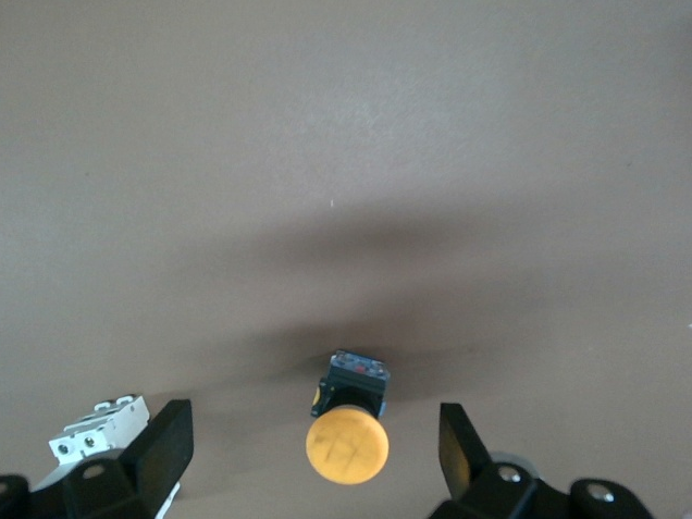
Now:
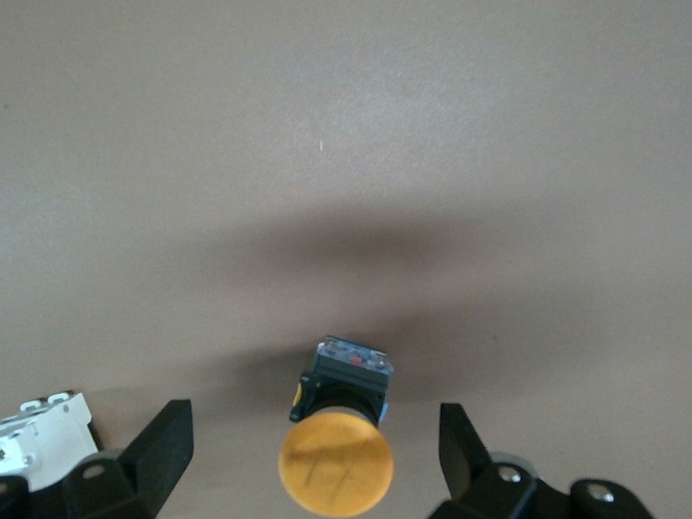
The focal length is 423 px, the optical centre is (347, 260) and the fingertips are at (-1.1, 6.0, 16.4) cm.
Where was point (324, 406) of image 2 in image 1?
[337, 404]
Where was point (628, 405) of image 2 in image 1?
[576, 397]
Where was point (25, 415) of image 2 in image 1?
[101, 413]
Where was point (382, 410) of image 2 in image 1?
[381, 407]
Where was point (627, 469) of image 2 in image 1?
[577, 452]
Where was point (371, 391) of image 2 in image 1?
[373, 393]
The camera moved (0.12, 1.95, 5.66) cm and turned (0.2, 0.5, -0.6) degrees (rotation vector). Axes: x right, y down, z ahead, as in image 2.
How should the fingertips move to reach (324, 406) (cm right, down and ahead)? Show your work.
Match in image 1: (337, 404)
Lens distortion: small
Without the rotation = (337, 404) rotated by (-0.2, -0.5, 0.6) degrees = (332, 406)
Shift in x = 332 - 324 = 8 px, too small to triangulate
Estimated depth ≈ 15.5 cm
Right of the camera = (x - centre x) × depth / focal length = (324 - 347) × 15.5 / 423 = -0.8 cm
Down from the camera = (y - centre y) × depth / focal length = (406 - 260) × 15.5 / 423 = 5.3 cm
Offset = (right, down, depth) - fingertips = (-0.8, 5.3, 15.5) - (-1.1, 6.0, 16.4) = (0.3, -0.7, -0.9) cm
Would closing now pinch that exact spot? yes
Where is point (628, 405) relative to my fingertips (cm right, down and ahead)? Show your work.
Match in image 1: (576, 397)
Lens distortion: small
Without the rotation = (576, 397) rotated by (-0.2, -0.5, 0.6) degrees = (570, 400)
Shift in x = 570 - 628 = -58 px
Pixels from centre = 570 - 347 = 223 px
Depth = (focal length × move right - pixels from centre × move ahead) / shift = (423 × 0.12 - 223 × 5.66) / (-58) = (50.76 - 1262.18) / (-58) = -1211.42 / (-58) = 20.9 cm
Right of the camera ≈ 14.1 cm
Down from the camera ≈ 7.3 cm
Offset = (right, down, depth) - fingertips = (14.1, 7.3, 20.9) - (-1.1, 6.0, 16.4) = (15.2, 1.3, 4.5) cm
Would closing now pinch that exact spot? no
